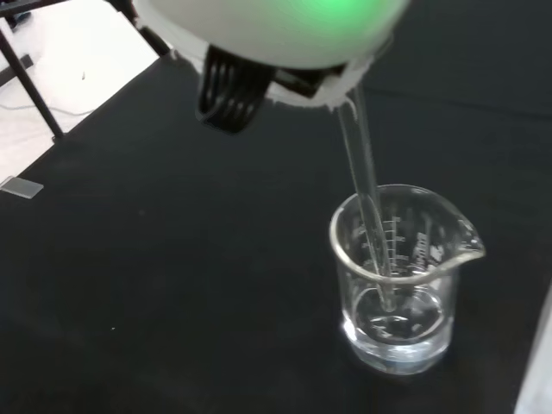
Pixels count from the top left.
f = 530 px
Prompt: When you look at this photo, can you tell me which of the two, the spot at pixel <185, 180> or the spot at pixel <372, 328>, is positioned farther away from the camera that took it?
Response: the spot at pixel <185, 180>

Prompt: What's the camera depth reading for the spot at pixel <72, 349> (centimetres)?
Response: 35.6 cm

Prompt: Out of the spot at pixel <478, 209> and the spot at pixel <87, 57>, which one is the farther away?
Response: the spot at pixel <87, 57>

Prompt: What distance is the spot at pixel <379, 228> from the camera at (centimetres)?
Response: 30.7 cm

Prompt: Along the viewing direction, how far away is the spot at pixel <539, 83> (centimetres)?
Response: 49.5 cm

